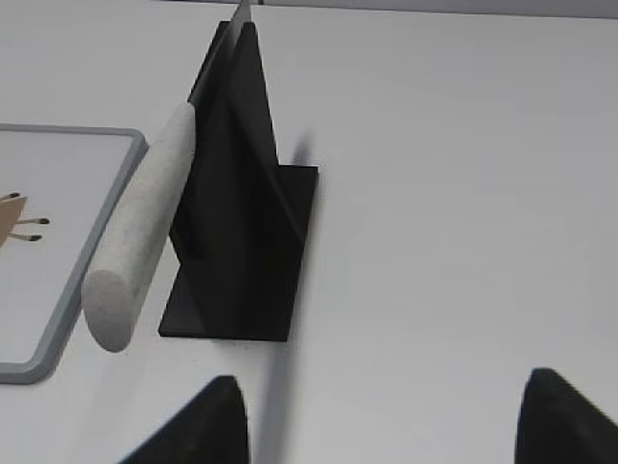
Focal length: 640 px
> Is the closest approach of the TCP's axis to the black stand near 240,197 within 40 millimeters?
No.
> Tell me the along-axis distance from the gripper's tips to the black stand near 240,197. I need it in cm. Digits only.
25.7
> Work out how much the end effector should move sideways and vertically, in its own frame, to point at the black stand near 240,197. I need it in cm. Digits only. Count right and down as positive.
[-7.8, 3.0]
